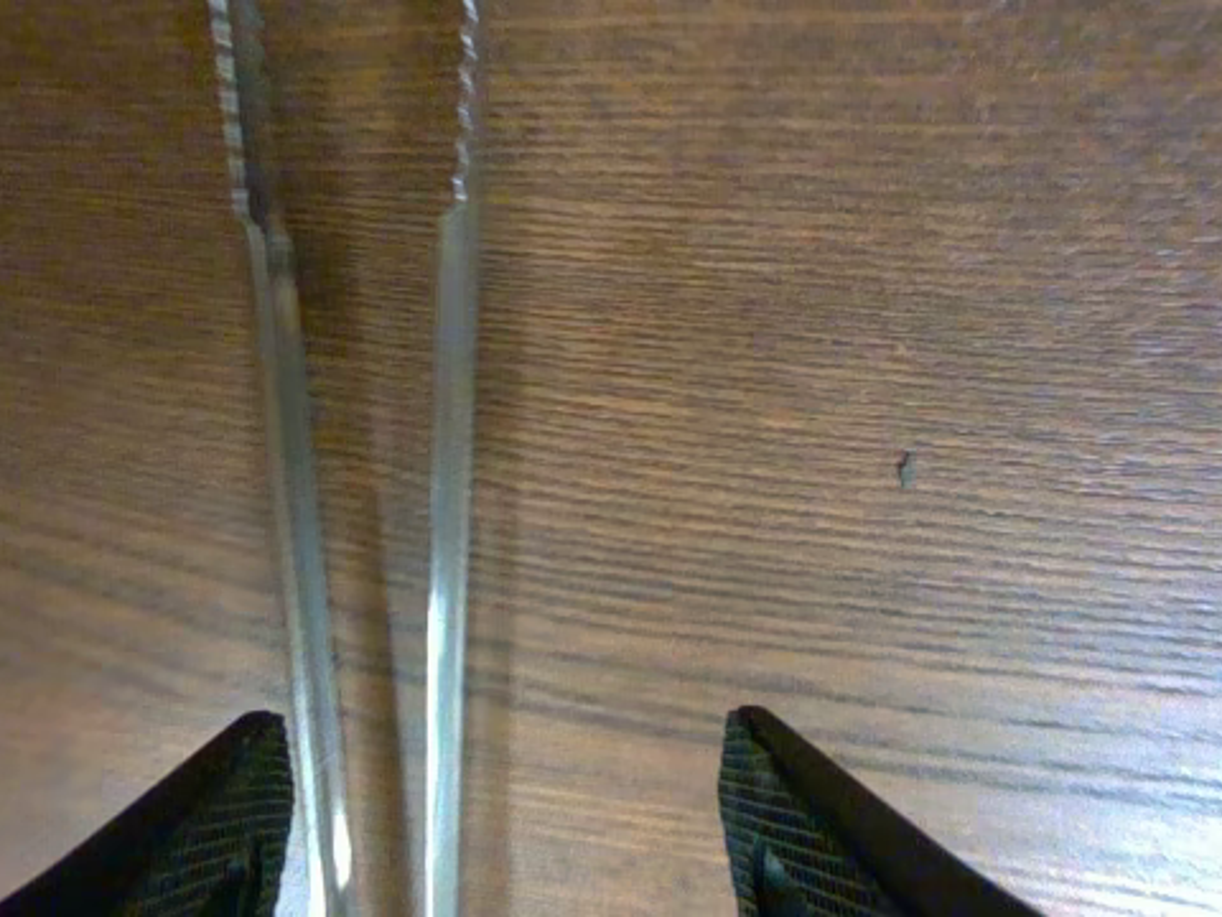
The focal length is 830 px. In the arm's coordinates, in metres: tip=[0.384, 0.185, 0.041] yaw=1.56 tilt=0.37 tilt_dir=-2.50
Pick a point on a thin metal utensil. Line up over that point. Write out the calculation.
Thin metal utensil: at (240, 59)
Spot straight below the gripper: (576, 600)
Offset right in the image ≈ -0.061 m
Offset up in the image ≈ 0.093 m
Image right, in the arm's axes = (cos(yaw), sin(yaw)) = (cos(1.56), sin(1.56)) = (0.011, 1.000)
Image up, in the arm's axes = (-sin(yaw), cos(yaw)) = (-1.000, 0.011)
Move = offset right × image right + offset up × image up = -0.061 × (0.011, 1.000) + 0.093 × (-1.000, 0.011) = (-0.094, -0.060) m
Goal = tip + move = (0.384, 0.185) + (-0.094, -0.060) = (0.290, 0.125) m
Distance to move = √((-0.094)² + (-0.060)²) = 0.112 m
Lined up to begin with (within 0.02 m)? 0.112 ≥ 0.02, so no
